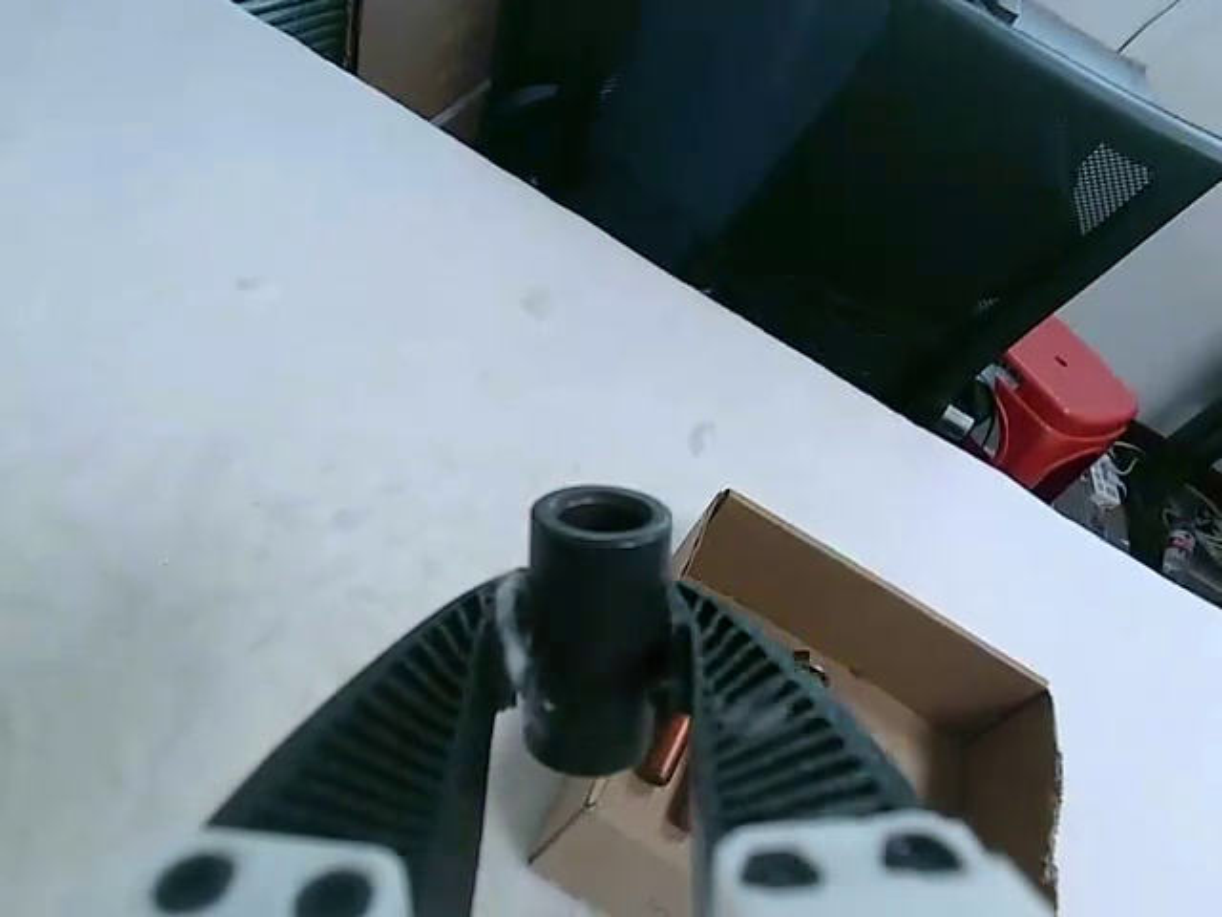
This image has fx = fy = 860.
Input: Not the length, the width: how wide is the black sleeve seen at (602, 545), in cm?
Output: Looks like 2.4 centimetres.
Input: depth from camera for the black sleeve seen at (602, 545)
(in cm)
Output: 11.4 centimetres.
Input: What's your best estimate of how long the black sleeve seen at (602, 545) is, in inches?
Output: I'd put the black sleeve seen at (602, 545) at 1.7 inches.
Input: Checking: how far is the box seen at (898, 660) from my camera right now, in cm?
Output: I'd estimate 36.6 centimetres.
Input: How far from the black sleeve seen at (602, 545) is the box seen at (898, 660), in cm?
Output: Roughly 28.8 centimetres in a straight line.
